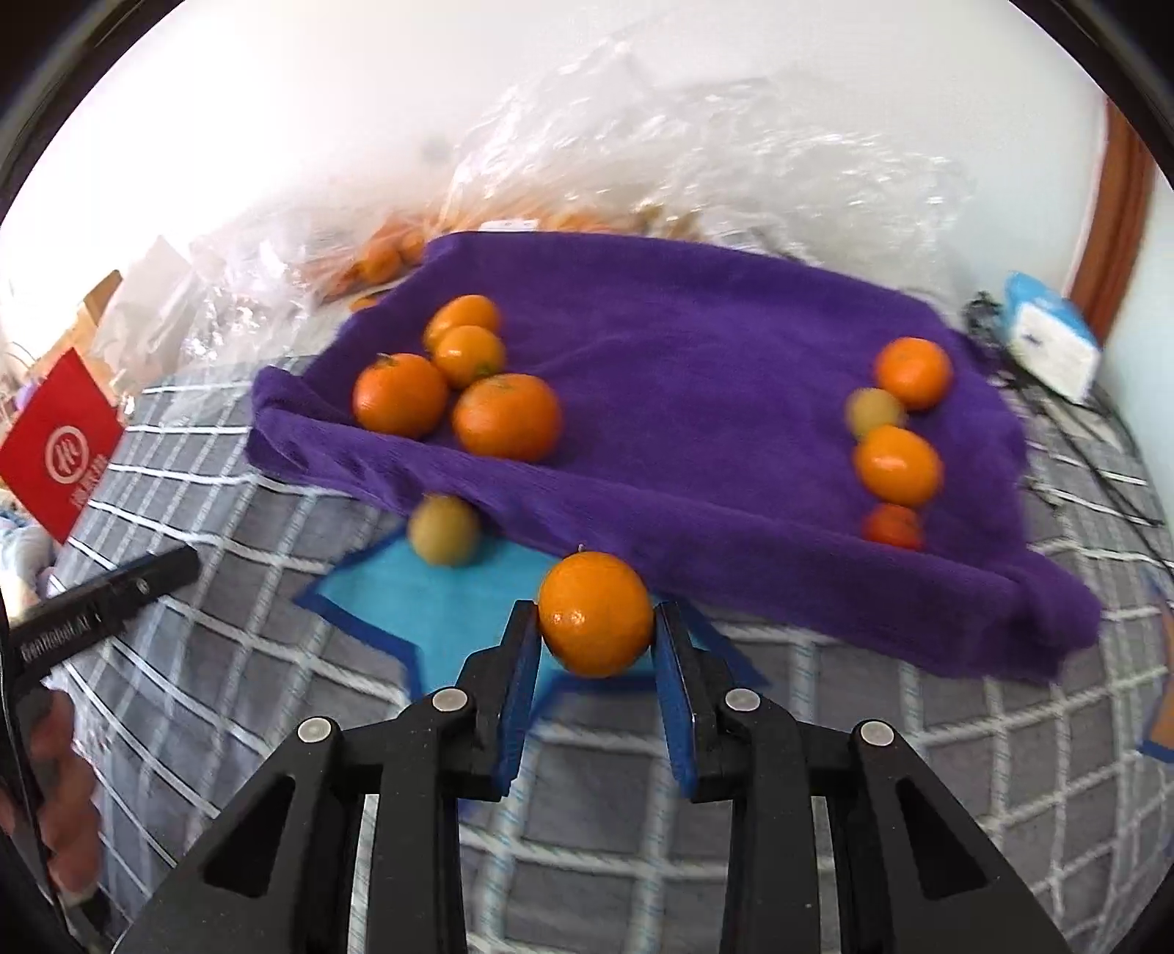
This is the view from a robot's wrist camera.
Q1. which direction in depth does the grey checked cover seen at column 593, row 856 travel to get to the yellow-green fruit seen at column 442, row 528: farther from the camera or closer to it?
A1. farther

Q2. If the robot picked up the orange fruit seen at column 593, row 601 and carried it to the towel seen at column 703, row 372, would that object end up farther from the camera or closer to it than where it started?
A2. farther

Q3. The towel seen at column 703, row 372 stays put; if you carried the yellow-green fruit seen at column 442, row 528 there, would you move it right or left across the image?
A3. right

Q4. Please state whether the grey checked cover seen at column 593, row 856 is down or up from the orange fruit seen at column 593, row 601 in the image frame.
A4. down

Q5. is the orange fruit seen at column 593, row 601 too wide for a gripper opening of 60mm?
A5. no

Q6. Considering only the image's vertical axis, to reach the towel seen at column 703, row 372, which way does the grey checked cover seen at column 593, row 856 need to move?
A6. up

Q7. With the grey checked cover seen at column 593, row 856 as the reference, is the yellow-green fruit seen at column 442, row 528 down or up on screen?
A7. up

